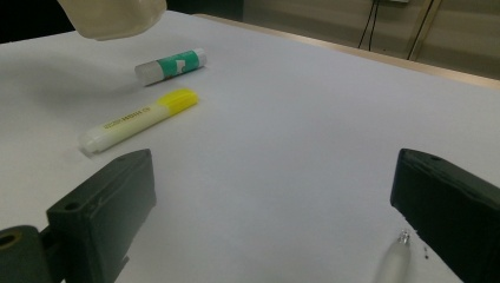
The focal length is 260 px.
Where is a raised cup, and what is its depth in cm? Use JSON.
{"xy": [111, 17], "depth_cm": 23.6}
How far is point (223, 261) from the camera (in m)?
0.150
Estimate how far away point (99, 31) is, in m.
0.246
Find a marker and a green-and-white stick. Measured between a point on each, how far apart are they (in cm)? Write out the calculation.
Marker: pixel (139, 119), depth ≈ 24.1 cm
Green-and-white stick: pixel (171, 66), depth ≈ 32.9 cm
Gap in the image plane ≈ 7.6 cm
Depth gap = 32.9 - 24.1 = 8.8 cm
Total distance = √(gap in the image plane² + depth gap²) = √(7.6² + 8.8²) = 11.6 cm
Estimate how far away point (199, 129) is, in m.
0.251
